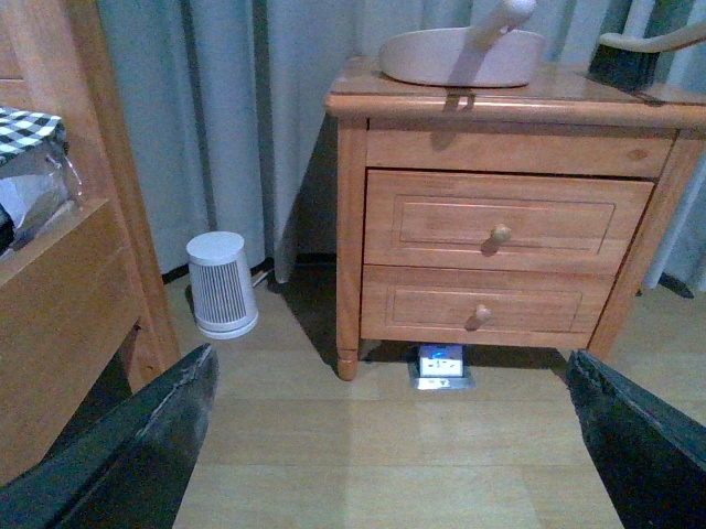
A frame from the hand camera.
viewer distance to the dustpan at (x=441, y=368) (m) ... 0.781
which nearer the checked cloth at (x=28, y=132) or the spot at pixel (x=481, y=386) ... checked cloth at (x=28, y=132)
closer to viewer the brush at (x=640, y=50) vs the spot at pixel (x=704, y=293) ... brush at (x=640, y=50)
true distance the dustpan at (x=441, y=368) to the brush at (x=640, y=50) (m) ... 0.573
